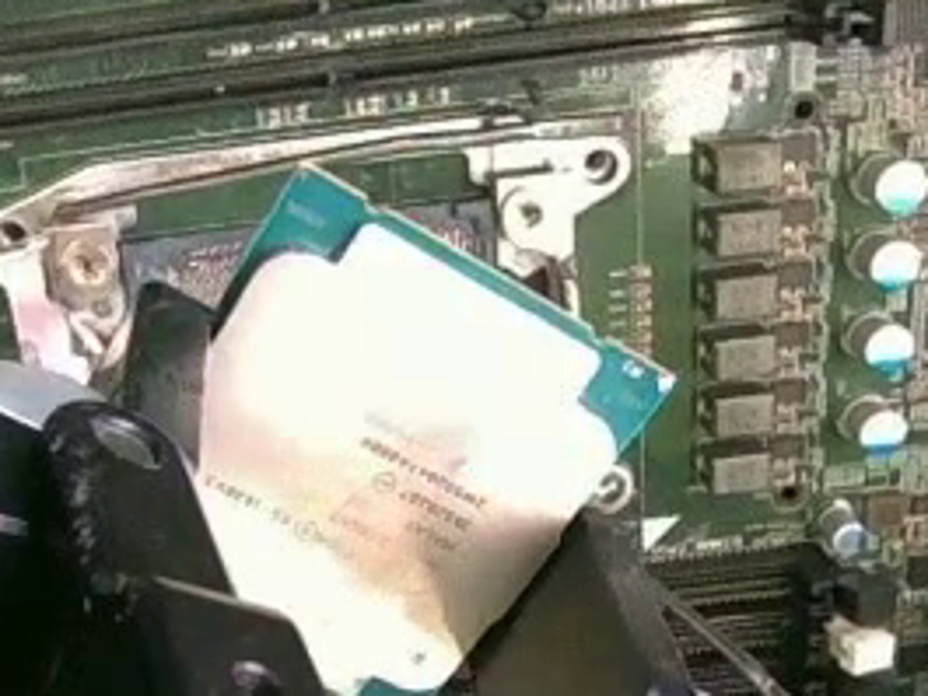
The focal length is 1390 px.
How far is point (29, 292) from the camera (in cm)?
21.7
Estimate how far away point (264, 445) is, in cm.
14.2
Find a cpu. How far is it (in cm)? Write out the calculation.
Pixel: (404, 459)
Endpoints: (207, 360), (544, 561)
Size in the image = √((544 - 207)² + (561 - 360)²) = 392 px
Actual size ≈ 4.2 cm
Depth = focal length × actual size / size in the image = 1390 × 4.2 / 392 = 14.9 cm
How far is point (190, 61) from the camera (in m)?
0.21
